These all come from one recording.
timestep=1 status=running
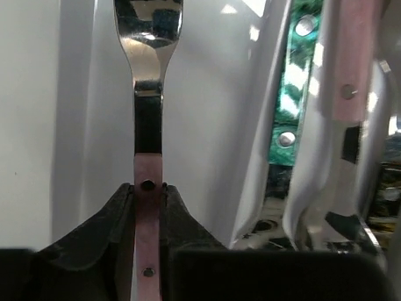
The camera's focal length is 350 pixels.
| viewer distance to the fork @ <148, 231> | 14.0 cm |
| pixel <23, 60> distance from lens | 16.0 cm |
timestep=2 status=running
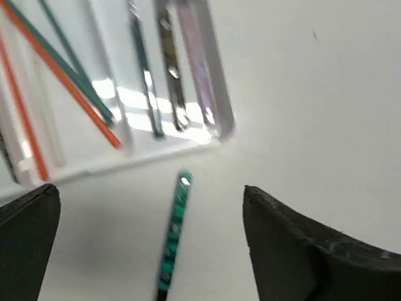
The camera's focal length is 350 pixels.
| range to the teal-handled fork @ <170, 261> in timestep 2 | 33.6 cm |
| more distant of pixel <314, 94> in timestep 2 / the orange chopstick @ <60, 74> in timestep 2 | Pixel <314, 94> in timestep 2 |
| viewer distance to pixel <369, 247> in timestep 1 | 16.7 cm |
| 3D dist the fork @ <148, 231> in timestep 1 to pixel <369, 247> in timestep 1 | 10.3 cm |
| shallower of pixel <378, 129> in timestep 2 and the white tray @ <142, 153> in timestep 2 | The white tray @ <142, 153> in timestep 2 |
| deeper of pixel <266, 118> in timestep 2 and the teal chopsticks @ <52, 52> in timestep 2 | Pixel <266, 118> in timestep 2 |
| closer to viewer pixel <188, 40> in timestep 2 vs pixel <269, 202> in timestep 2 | Pixel <269, 202> in timestep 2 |
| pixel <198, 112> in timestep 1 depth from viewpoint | 16.3 cm |
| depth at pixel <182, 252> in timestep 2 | 34.2 cm |
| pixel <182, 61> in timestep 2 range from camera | 33.8 cm |
